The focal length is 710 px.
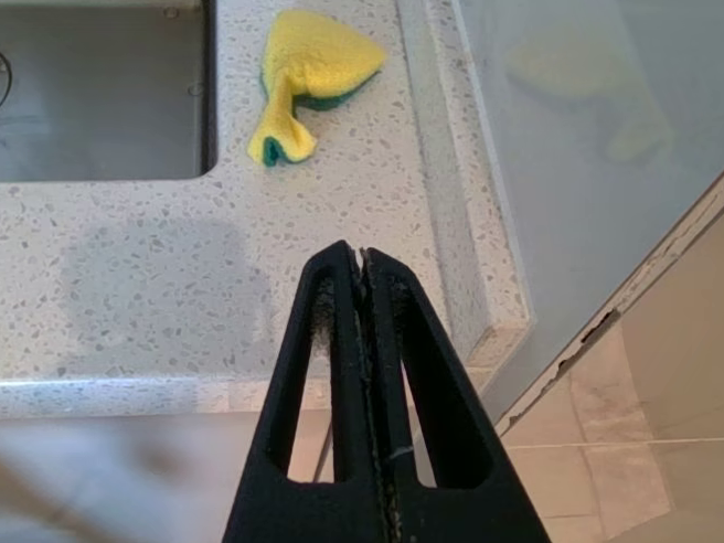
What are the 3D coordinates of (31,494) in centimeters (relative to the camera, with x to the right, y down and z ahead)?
(-19.0, 12.8, 38.7)

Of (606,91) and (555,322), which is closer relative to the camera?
(606,91)

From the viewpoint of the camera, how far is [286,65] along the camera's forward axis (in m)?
0.354

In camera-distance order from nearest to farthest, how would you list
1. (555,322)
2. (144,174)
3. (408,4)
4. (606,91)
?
1. (606,91)
2. (555,322)
3. (408,4)
4. (144,174)

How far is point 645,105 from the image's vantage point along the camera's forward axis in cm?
20.4

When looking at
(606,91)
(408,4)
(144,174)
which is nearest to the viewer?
(606,91)

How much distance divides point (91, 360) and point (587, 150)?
201mm

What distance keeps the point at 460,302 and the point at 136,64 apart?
478mm

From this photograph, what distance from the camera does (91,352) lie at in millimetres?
282

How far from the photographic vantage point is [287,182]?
1.120 feet

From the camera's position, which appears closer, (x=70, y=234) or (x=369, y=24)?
(x=70, y=234)

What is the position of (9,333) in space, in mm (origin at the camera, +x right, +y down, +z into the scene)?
(-146, 26, 281)

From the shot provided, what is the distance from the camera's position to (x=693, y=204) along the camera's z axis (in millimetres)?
184

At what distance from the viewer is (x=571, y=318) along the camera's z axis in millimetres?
251

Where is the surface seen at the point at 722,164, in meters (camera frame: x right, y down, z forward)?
(0.082, -0.024, 0.174)

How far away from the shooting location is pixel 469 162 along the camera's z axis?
1.026ft

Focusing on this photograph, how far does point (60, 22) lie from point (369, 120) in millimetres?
448

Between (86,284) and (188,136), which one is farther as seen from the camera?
(188,136)

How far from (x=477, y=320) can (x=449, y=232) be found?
0.152 ft

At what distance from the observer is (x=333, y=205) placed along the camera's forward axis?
338 mm

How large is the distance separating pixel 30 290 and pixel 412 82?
0.217m

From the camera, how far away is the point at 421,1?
1.204ft

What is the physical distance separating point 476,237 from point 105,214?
16.5 centimetres
